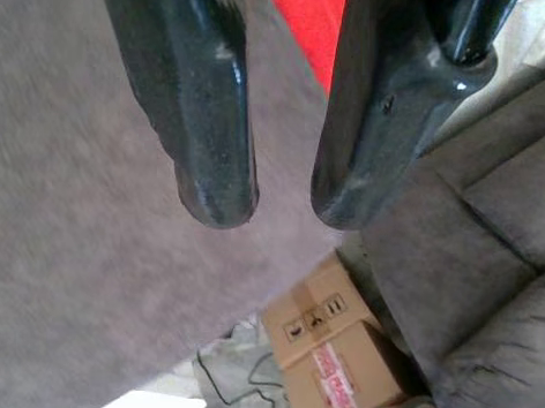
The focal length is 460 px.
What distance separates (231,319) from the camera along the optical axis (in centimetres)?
31.3

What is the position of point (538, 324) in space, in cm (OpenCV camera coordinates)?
(38.6, 17.5, 65.2)

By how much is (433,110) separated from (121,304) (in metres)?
0.239

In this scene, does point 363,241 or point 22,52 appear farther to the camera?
point 363,241

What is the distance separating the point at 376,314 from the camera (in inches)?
41.11

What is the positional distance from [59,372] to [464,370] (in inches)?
22.89

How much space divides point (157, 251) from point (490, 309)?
0.654m

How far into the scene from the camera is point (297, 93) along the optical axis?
0.257m

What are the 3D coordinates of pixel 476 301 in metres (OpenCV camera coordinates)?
(0.340, 0.164, 0.755)

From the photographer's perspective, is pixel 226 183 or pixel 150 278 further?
pixel 150 278

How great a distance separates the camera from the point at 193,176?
2.96 inches

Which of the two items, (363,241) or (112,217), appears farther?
(363,241)

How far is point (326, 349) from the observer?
996 mm

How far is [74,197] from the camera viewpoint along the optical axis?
22.9 centimetres

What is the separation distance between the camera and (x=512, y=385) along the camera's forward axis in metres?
0.634

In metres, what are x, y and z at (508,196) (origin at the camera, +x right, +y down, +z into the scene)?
(0.417, -0.013, 0.807)

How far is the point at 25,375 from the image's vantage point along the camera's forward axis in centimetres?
27.4

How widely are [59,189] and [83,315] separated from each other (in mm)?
79

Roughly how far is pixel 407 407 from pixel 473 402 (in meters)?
0.203

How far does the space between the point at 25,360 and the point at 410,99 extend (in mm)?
285

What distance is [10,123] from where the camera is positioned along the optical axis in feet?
0.711

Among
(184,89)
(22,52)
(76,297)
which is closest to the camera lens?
(184,89)

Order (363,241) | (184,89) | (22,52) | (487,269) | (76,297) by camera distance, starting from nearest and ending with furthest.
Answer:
(184,89), (22,52), (76,297), (487,269), (363,241)
